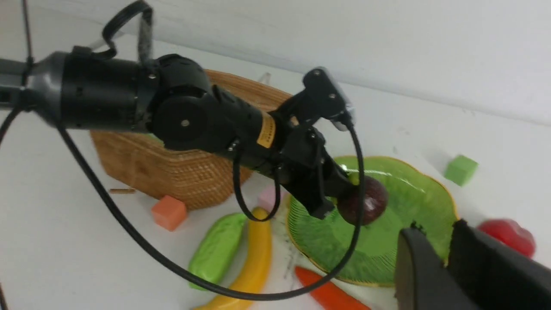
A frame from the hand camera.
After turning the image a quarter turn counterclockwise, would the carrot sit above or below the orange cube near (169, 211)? above
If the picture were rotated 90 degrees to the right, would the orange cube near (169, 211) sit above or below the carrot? above
